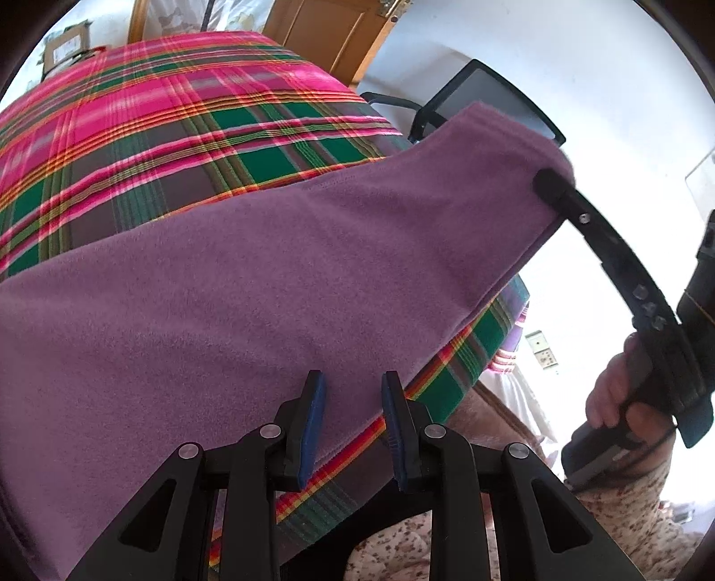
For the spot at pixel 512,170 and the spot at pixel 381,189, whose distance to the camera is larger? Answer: The spot at pixel 381,189.
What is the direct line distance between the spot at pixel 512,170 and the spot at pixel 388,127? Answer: 21.6 centimetres.
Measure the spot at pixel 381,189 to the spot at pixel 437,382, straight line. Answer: 13.3 centimetres.
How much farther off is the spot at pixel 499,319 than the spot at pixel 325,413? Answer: 9.6 centimetres.
